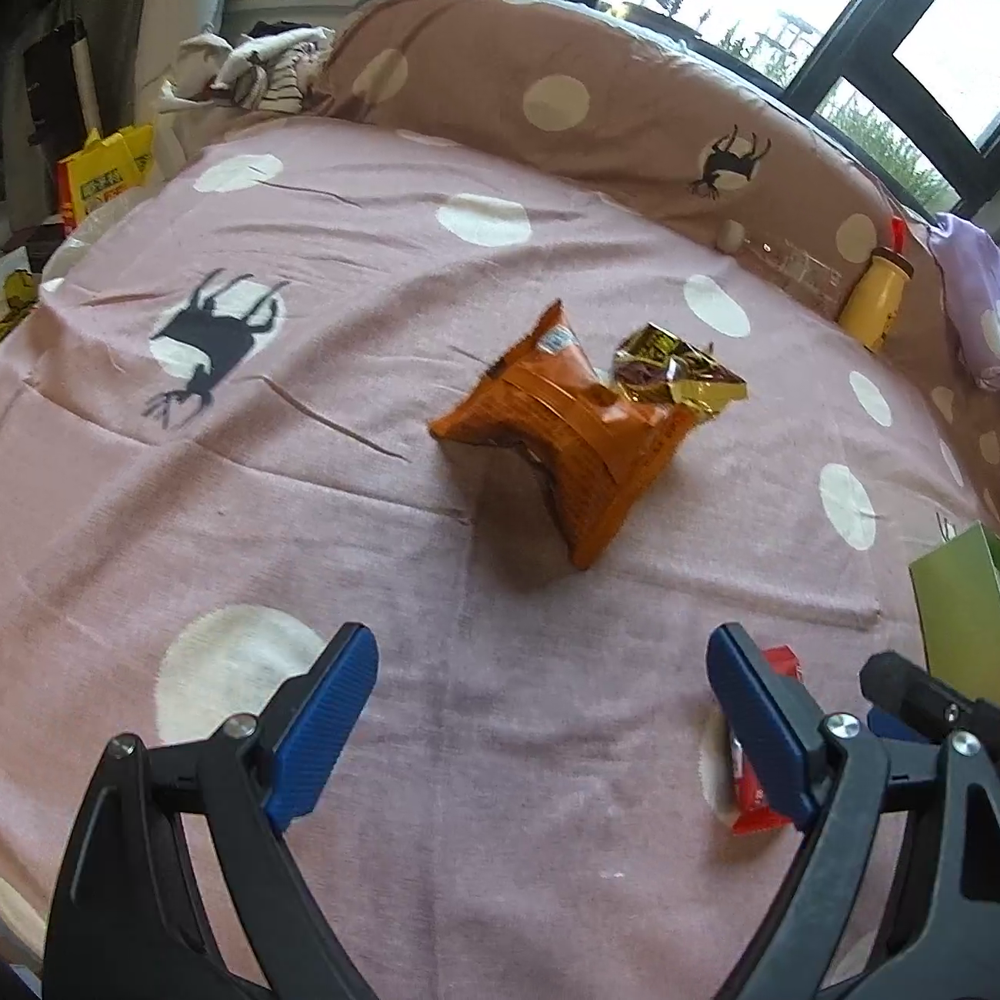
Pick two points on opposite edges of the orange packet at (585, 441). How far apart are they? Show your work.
Real span: about 7.9 cm
Opposite edges: (497, 361), (641, 493)
Span in the image = sqrt((641 - 497)^2 + (493 - 361)^2) = 195 px
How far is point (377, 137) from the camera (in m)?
0.309
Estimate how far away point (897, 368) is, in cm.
48.9
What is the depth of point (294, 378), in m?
0.172
